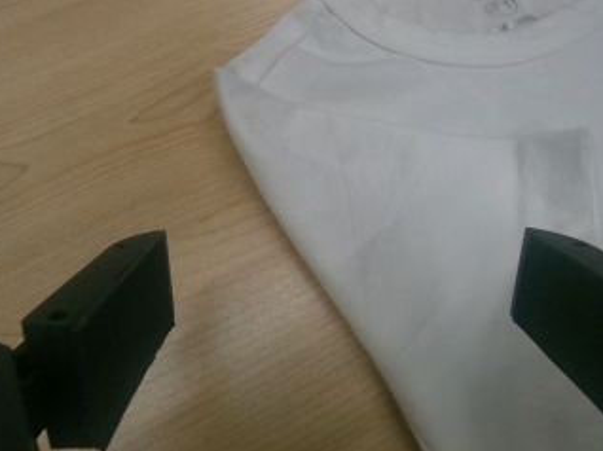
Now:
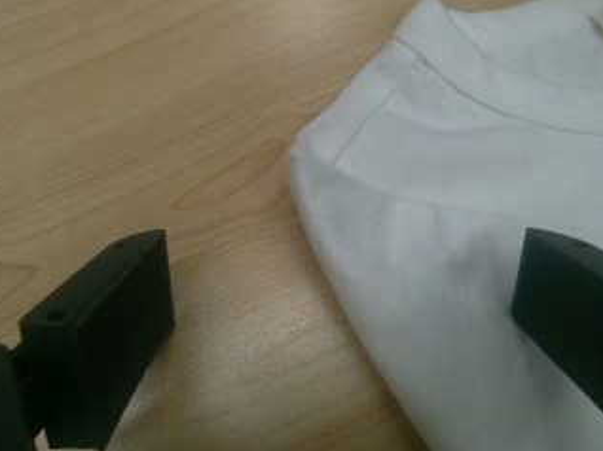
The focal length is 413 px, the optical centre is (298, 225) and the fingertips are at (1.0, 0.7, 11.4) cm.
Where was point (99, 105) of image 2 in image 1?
[71, 44]
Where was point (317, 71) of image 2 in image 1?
[247, 18]
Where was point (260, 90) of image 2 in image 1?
[202, 32]
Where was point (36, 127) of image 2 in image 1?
[21, 62]
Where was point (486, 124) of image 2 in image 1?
[375, 57]
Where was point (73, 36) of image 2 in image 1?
out of view
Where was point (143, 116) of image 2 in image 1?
[107, 53]
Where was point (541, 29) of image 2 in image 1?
out of view
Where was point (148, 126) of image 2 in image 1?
[112, 60]
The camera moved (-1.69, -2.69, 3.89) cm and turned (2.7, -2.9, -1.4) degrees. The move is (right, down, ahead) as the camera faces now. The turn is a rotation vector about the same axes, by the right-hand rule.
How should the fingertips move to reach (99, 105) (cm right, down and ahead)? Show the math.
Same point in image 1: (71, 44)
Lens distortion: small
With the camera's turn undone = (71, 44) rotated by (-2.7, 2.9, 1.4) degrees = (106, 66)
Parallax in y = 66 - 105 = -39 px
Pixels from centre = 66 - 225 = -159 px
Depth = (focal length * move down - pixels from centre * move ahead) / parallax = (413 * (-2.69) - (-159) * 3.89) / (-39) = (-1110.97 - (-618.51)) / (-39) = -492.46 / (-39) = 12.6 cm
Right of the camera = (x - centre x) * depth / focal length = (99 - 298) * 12.6 / 413 = -6.1 cm
Down from the camera = (y - centre y) * depth / focal length = (105 - 225) * 12.6 / 413 = -3.7 cm
From the fingertips = (right, down, depth) - fingertips = (-6.1, -3.7, 12.6) - (1.0, 0.7, 11.4) = (-7.1, -4.4, 1.2) cm
If I closed now, would that point be between the fingertips? no
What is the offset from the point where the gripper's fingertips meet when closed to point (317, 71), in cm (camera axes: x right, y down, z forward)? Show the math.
Same point in image 1: (247, 18)
Lens distortion: small
With the camera's turn undone = (247, 18) rotated by (-2.7, 2.9, 1.4) degrees = (274, 42)
Parallax in x = 274 - 317 = -43 px
Pixels from centre = 274 - 298 = -24 px
Depth = (focal length * move right - pixels from centre * move ahead) / parallax = (413 * (-1.69) - (-24) * 3.89) / (-43) = (-697.97 - (-93.36)) / (-43) = -604.61 / (-43) = 14.1 cm
Right of the camera = (x - centre x) * depth / focal length = (317 - 298) * 14.1 / 413 = 0.6 cm
Down from the camera = (y - centre y) * depth / focal length = (71 - 225) * 14.1 / 413 = -5.3 cm
From the fingertips = (right, down, depth) - fingertips = (0.6, -5.3, 14.1) - (1.0, 0.7, 11.4) = (-0.4, -6.0, 2.7) cm
If I closed now, would that point be between the fingertips? no
